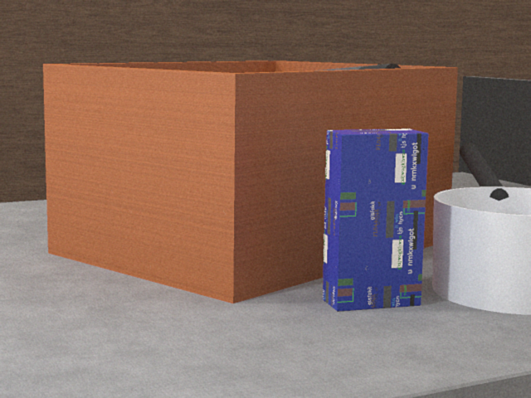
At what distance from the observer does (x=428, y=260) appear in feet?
3.567

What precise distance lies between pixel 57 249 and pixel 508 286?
51.2cm

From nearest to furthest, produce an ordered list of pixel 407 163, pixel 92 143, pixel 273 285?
pixel 407 163 → pixel 273 285 → pixel 92 143

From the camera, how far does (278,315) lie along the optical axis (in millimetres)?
865

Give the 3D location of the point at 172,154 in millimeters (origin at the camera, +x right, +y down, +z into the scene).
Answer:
(-93, -44, 934)

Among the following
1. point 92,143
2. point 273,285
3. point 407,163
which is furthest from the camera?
point 92,143

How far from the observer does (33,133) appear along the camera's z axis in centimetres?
392.6

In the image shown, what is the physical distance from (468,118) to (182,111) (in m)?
0.996

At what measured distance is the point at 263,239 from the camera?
922mm

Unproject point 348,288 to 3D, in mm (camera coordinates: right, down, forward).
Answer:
(77, 84, 878)

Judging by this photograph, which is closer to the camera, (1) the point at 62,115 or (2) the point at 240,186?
(2) the point at 240,186

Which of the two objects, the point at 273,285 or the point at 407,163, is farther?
the point at 273,285

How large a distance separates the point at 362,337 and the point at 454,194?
0.263 meters

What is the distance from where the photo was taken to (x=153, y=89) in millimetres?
940

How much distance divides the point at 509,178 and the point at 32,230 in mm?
892

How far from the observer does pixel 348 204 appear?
86.4 cm

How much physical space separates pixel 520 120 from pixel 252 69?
0.596 meters

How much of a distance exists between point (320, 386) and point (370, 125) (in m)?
0.415

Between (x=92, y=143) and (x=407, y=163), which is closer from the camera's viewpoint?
(x=407, y=163)

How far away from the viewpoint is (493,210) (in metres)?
1.027

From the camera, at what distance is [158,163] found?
94.9cm

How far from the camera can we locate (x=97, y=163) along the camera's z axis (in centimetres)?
101.5

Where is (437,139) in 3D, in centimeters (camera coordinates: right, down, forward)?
(21.1, -7.3, 114.4)
